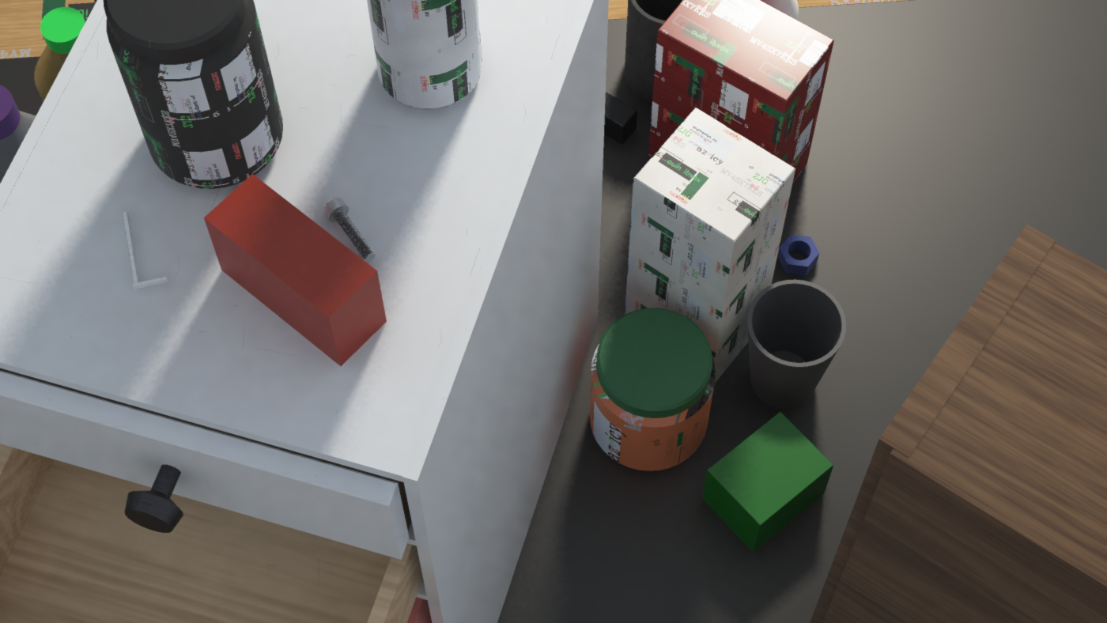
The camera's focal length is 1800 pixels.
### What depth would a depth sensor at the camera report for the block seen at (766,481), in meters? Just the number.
1.20

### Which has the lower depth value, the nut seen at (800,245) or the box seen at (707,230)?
box

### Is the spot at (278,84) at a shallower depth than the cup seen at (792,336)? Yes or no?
yes

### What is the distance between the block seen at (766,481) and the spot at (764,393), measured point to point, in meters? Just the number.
0.09

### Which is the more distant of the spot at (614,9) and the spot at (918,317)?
spot at (614,9)

